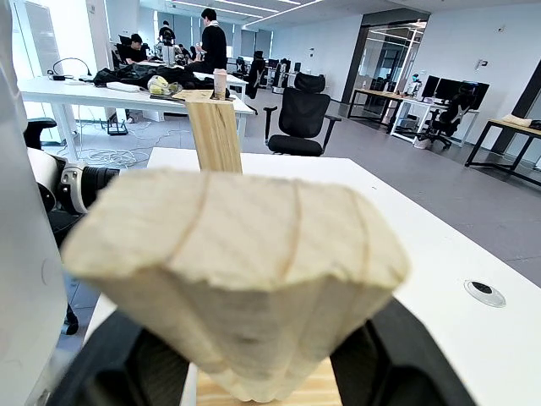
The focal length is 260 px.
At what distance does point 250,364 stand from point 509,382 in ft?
1.21

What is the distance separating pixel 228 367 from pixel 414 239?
0.53 meters

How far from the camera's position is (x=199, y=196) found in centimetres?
5.0

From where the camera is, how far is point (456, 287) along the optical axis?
1.316 ft

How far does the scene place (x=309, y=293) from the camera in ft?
0.15

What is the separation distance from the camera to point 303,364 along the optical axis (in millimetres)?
76

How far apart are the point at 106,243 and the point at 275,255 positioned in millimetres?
28

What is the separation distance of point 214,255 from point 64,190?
15.22 inches

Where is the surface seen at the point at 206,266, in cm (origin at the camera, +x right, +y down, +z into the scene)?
(-1.0, 0.7, 4.3)

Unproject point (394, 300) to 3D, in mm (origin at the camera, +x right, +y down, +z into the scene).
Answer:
(33, 19, 65)

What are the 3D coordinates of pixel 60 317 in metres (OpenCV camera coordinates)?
(-0.186, 0.082, 0.233)

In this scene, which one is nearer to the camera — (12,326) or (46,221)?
(12,326)

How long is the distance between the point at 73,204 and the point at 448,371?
0.41 meters

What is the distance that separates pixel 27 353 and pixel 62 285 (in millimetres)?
74

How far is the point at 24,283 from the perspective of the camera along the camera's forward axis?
17.9cm

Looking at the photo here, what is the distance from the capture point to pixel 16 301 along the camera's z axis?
17.0cm

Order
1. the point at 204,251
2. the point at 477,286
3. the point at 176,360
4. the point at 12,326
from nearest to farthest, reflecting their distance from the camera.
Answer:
1. the point at 204,251
2. the point at 176,360
3. the point at 12,326
4. the point at 477,286

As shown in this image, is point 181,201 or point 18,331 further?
point 18,331

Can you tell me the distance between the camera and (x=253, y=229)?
47 mm

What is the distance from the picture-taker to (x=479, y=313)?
1.184 feet

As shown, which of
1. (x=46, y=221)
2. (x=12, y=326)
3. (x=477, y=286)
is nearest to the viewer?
(x=12, y=326)

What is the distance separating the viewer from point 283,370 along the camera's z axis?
0.253ft

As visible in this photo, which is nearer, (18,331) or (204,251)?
(204,251)
